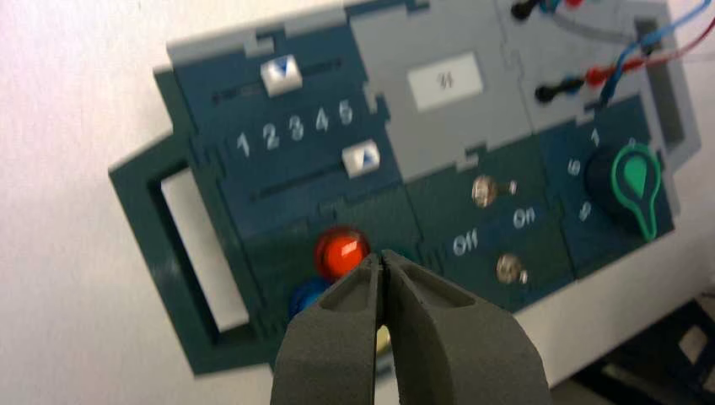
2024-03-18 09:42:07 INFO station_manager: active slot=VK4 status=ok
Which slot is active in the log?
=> VK4
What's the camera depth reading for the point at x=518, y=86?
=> Roughly 24.6 centimetres.
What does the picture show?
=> A dark gripper reaches over a green and grey task board with sliders, buttons, toggle switches, a knob and cables on a pale surface.
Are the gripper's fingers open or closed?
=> The gripper's fingers are closed together.
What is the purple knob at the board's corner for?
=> The knob there is green, not purple.
